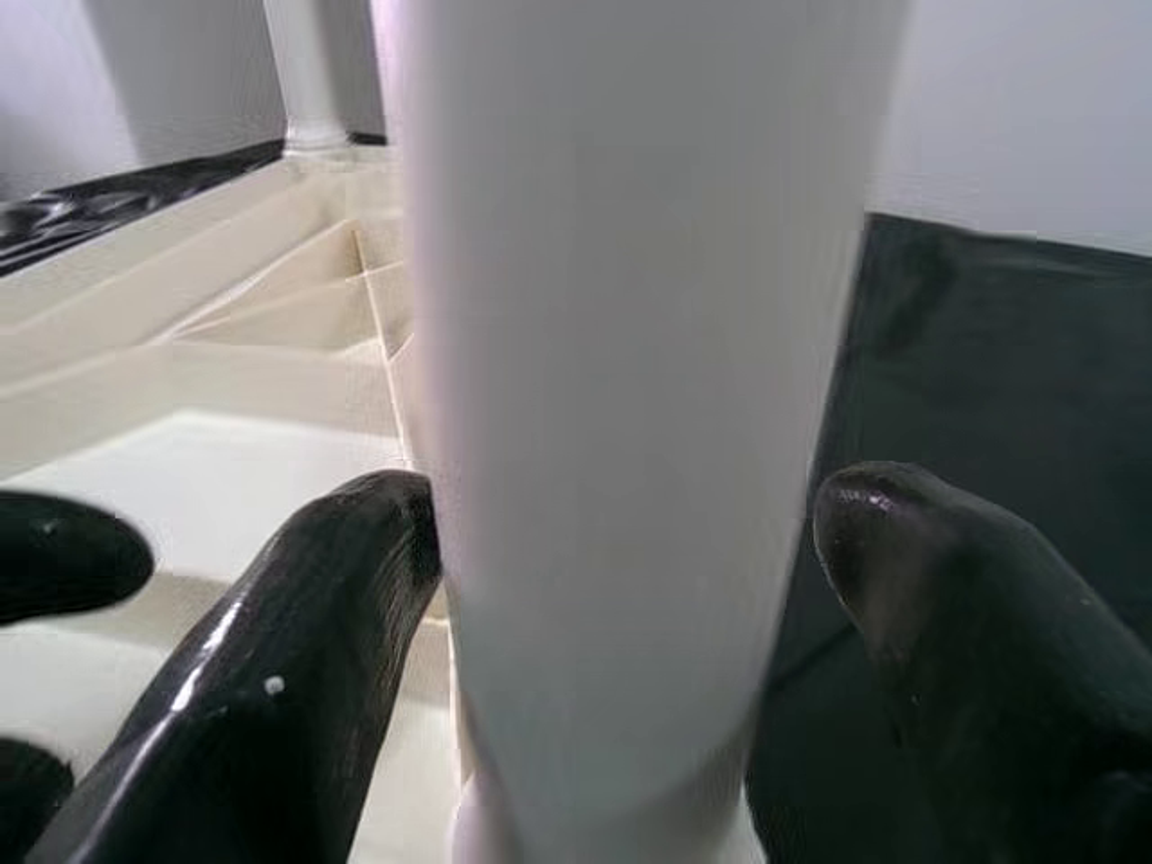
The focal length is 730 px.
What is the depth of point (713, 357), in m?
0.056
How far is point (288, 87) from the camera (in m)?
0.514
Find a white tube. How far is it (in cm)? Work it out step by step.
Location: (306, 72)
Edge pixels: (280, 79), (332, 71)
Size in the image = √((332 − 280)² + (79 − 71)²) = 53 px
True size ≈ 3.6 cm
Distance from the camera = focal length × true size ÷ size in the image = 730 × 3.6 ÷ 53 = 49.6 cm
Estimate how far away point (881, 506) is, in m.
0.082
